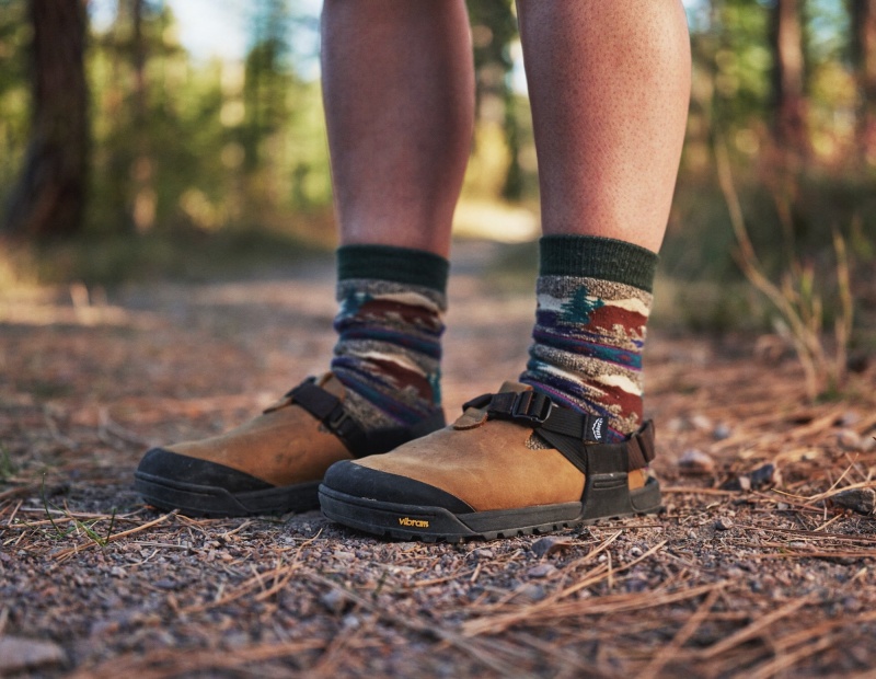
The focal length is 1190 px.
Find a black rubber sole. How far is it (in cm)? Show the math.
Pixel: (477, 521)
Edge pixels: (330, 518), (658, 508)
Size in the image = sqrt((658 - 330)^2 + (518 - 508)^2) = 328 px
Physical size ≈ 25.7 cm
Depth = focal length * physical size / size in the image = 1190 * 25.7 / 328 = 93.2 cm
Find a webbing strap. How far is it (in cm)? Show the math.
Pixel: (572, 432)
Edge pixels: (477, 396), (650, 460)
Size in the image = sqrt((650 - 477)^2 + (460 - 396)^2) = 184 px
Physical size ≈ 15.2 cm
Depth = focal length * physical size / size in the image = 1190 * 15.2 / 184 = 98.3 cm
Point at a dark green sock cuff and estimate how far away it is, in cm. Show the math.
Pixel: (598, 260)
Edge pixels: (539, 251), (656, 268)
Size in the image = sqrt((656 - 539)^2 + (268 - 251)^2) = 118 px
Physical size ≈ 9.7 cm
Depth = focal length * physical size / size in the image = 1190 * 9.7 / 118 = 97.8 cm
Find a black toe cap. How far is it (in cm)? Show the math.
Pixel: (197, 472)
Edge pixels: (140, 460), (273, 486)
Size in the image = sqrt((273 - 140)^2 + (486 - 460)^2) = 136 px
Physical size ≈ 11.4 cm
Depth = focal length * physical size / size in the image = 1190 * 11.4 / 136 = 99.8 cm
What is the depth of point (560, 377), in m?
0.990
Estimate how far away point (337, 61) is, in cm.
111.9
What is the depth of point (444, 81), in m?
1.129
